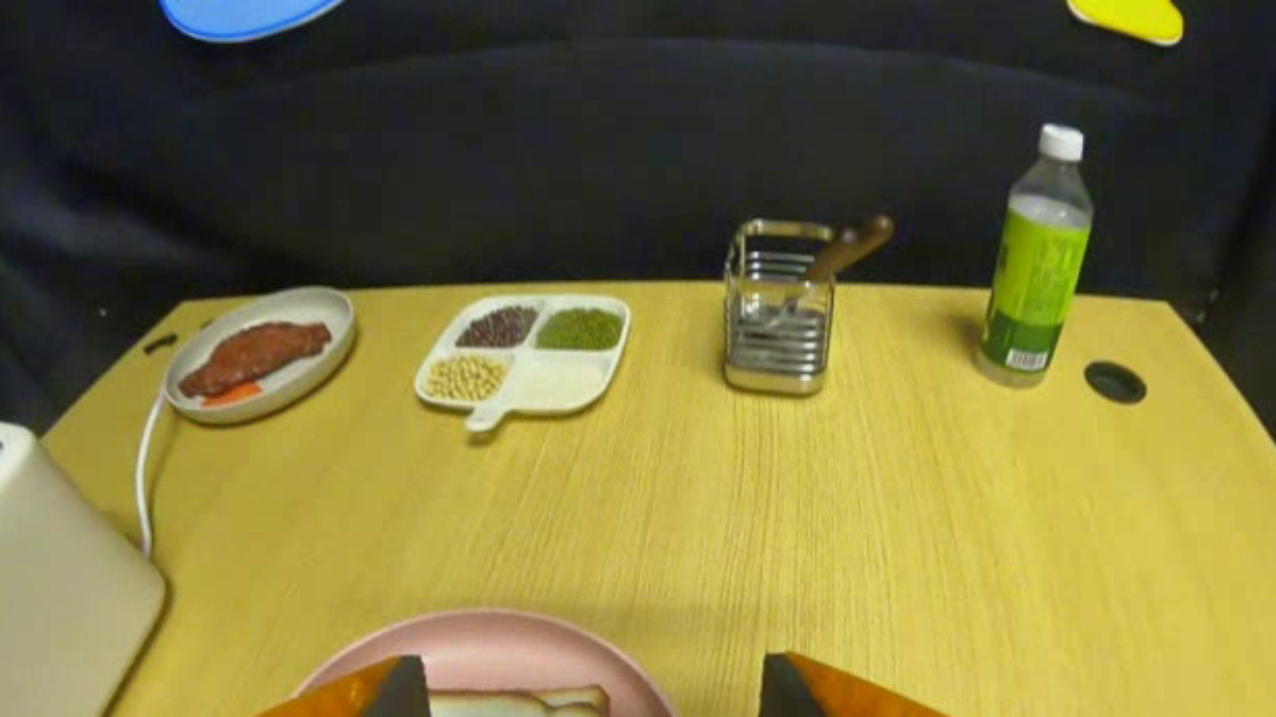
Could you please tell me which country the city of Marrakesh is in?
Morocco
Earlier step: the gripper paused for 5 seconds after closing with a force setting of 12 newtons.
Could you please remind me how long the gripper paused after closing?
5 seconds
From this photo, how wide is the metal utensil holder at pixel (780, 310)? Answer in centimetres. Roughly is fine.
7cm
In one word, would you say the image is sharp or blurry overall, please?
Blurry
What depth would a depth sensor at the camera report for the wooden table at pixel (998, 549)? Answer in centimetres. Roughly is fine.
33cm
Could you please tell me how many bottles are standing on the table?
There is one bottle on the table.
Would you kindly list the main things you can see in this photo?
I can see a wooden table with a pink plate holding bread, a pale dish of food, a divided tray of beans, a metal utensil holder, a bottle with a green label and part of a white object on the left.
